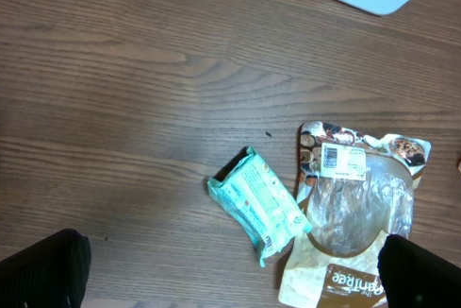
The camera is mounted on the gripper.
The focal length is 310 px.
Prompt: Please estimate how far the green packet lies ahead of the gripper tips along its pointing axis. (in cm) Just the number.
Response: 20.7

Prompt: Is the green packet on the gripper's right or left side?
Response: right

